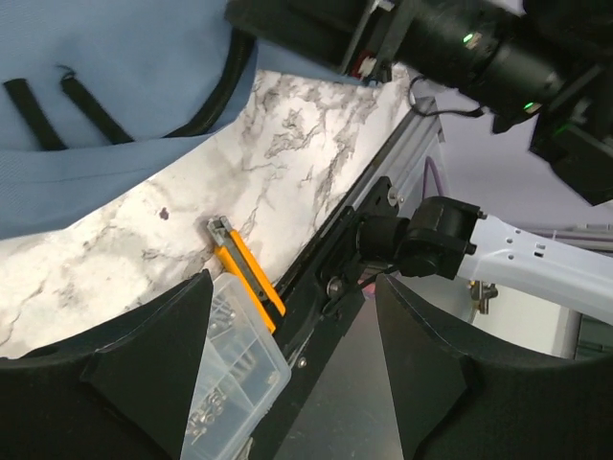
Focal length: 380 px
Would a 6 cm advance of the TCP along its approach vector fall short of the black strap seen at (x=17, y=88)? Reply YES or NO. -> YES.
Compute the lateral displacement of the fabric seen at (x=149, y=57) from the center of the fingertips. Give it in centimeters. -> 9.4 cm to the left.
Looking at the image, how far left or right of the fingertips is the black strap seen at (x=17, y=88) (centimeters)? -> 15.2 cm to the left.
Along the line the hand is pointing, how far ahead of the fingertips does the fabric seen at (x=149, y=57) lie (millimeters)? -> About 155 mm.
